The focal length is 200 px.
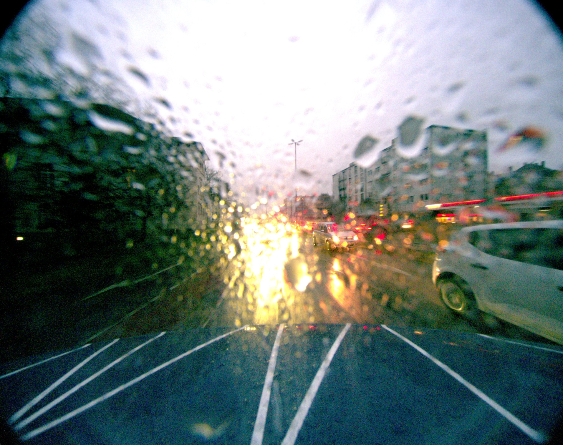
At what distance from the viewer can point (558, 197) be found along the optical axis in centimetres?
2032

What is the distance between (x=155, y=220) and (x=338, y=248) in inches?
854

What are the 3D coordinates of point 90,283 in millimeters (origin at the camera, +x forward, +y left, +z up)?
(6084, 5905, -1819)

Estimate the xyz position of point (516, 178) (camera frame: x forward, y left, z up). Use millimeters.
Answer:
(63460, -75058, 14880)

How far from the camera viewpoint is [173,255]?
11.5m

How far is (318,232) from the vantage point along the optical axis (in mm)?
12906

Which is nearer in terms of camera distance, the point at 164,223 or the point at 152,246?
the point at 152,246

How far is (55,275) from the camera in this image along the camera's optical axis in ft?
22.6

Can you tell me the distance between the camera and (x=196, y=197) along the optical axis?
2735 centimetres

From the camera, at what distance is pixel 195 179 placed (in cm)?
2729

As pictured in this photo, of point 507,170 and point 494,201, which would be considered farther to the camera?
point 507,170

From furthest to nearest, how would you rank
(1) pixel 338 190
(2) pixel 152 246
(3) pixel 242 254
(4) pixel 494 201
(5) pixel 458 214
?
(1) pixel 338 190
(5) pixel 458 214
(4) pixel 494 201
(2) pixel 152 246
(3) pixel 242 254

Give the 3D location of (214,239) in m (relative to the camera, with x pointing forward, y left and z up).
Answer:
(22.87, 7.89, -1.68)

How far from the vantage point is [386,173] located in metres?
45.4

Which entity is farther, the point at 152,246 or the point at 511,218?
the point at 511,218

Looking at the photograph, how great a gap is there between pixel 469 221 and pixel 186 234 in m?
49.1

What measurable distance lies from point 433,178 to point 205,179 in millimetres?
39287

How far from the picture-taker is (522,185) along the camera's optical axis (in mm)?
62210

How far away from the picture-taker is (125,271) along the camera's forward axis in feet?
24.7

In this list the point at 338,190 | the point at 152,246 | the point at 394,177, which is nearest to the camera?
the point at 152,246

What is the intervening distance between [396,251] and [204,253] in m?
10.7

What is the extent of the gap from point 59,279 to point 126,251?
7.54 m

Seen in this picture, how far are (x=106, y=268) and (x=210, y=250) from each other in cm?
617
